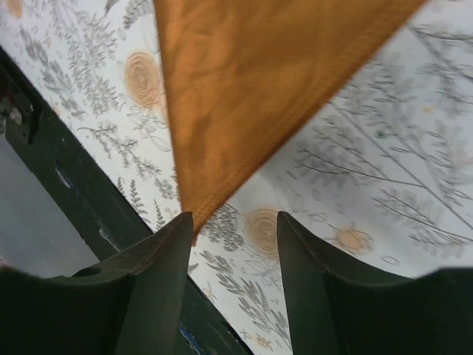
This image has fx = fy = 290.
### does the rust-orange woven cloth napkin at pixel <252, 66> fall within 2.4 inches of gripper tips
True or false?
False

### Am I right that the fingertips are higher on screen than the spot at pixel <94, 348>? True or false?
True

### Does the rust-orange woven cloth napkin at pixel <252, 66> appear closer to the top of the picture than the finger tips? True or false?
True

